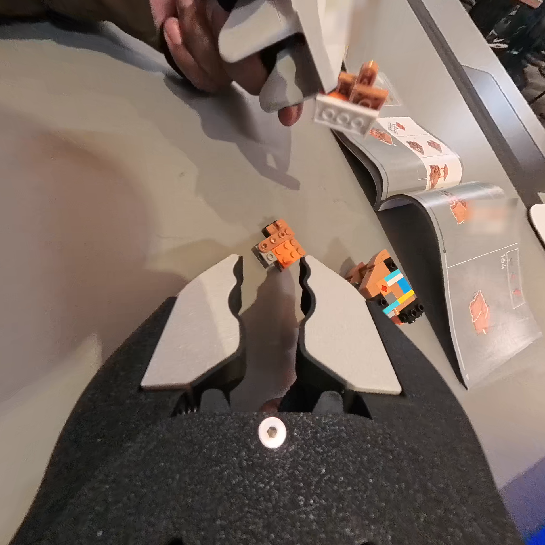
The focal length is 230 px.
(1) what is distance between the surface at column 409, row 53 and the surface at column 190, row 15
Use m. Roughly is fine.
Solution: About 0.37 m, straight-line.
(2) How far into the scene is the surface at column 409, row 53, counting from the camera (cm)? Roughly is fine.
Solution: The surface at column 409, row 53 sits about 34 cm away.
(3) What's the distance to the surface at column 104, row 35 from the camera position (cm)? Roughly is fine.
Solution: It's roughly 19 cm from the lens.
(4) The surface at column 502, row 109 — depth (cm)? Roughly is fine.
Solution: The depth is 38 cm.
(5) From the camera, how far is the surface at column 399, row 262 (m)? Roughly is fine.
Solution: 0.20 m, roughly.
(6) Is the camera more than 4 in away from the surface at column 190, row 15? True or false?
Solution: true
